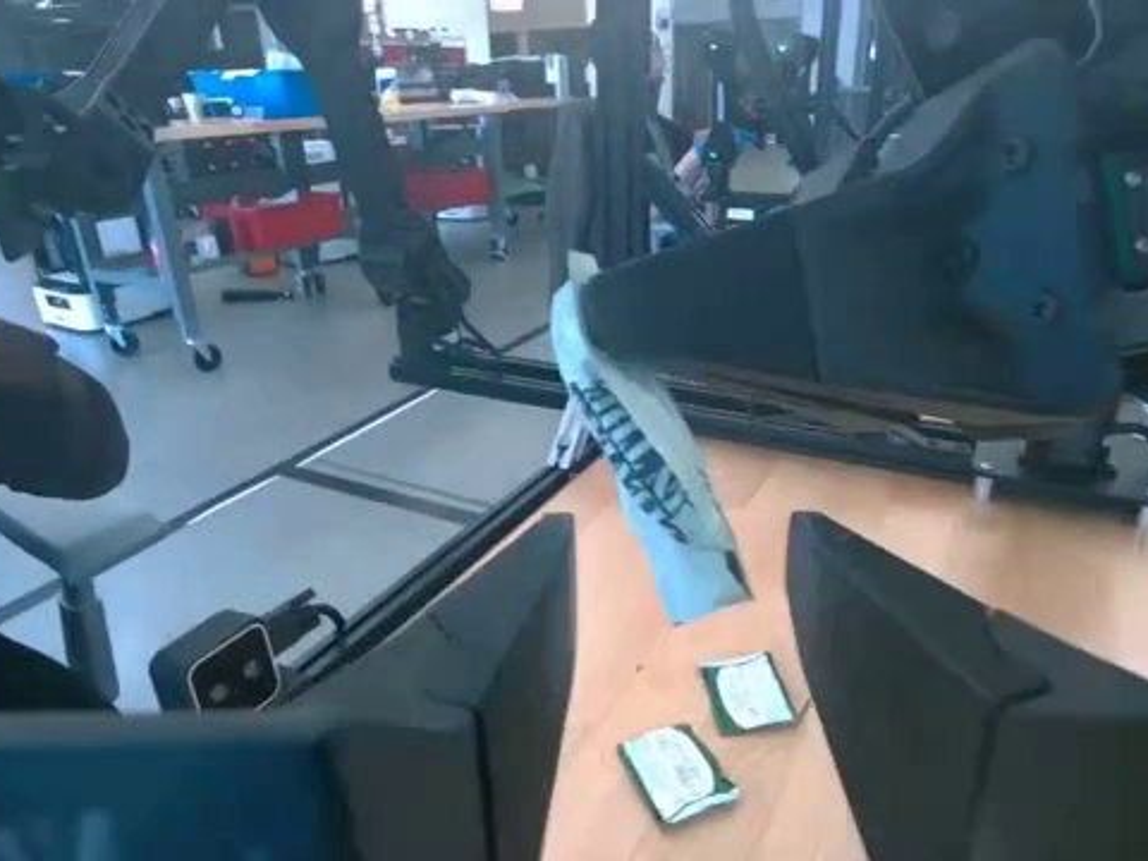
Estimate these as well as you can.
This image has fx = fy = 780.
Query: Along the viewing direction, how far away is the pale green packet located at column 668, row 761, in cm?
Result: About 35.4 centimeters.
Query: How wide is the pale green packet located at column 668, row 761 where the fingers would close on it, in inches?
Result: About 1.4 inches.
